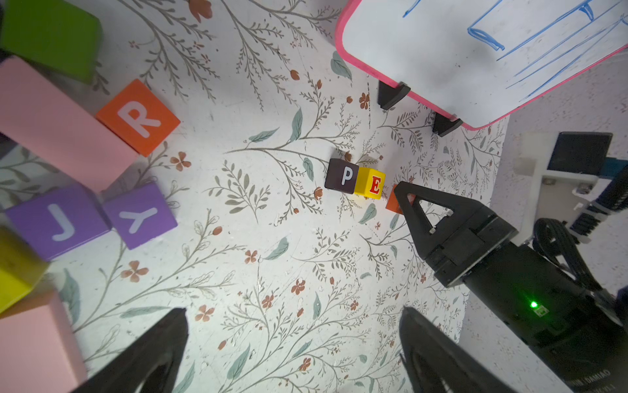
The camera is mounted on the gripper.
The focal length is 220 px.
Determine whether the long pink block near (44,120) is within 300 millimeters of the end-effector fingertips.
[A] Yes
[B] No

[A]

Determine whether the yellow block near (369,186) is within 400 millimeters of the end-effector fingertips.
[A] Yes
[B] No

[A]

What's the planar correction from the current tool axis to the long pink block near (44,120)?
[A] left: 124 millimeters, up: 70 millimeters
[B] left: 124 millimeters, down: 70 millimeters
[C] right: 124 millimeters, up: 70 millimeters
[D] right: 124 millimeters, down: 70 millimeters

[A]

